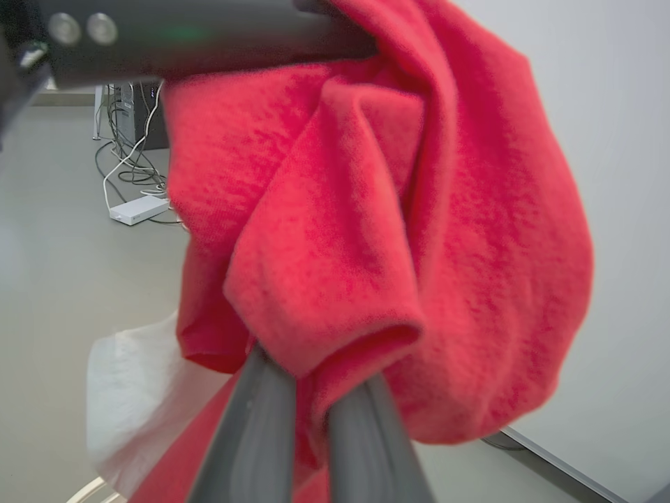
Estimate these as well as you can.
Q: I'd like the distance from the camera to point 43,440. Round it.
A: ~52 centimetres
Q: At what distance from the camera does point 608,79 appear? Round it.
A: ~46 centimetres
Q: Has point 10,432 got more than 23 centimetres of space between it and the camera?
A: yes
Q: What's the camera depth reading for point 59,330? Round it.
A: ~71 centimetres
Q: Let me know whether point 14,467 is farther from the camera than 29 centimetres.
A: yes
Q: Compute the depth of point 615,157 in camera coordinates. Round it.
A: ~48 centimetres
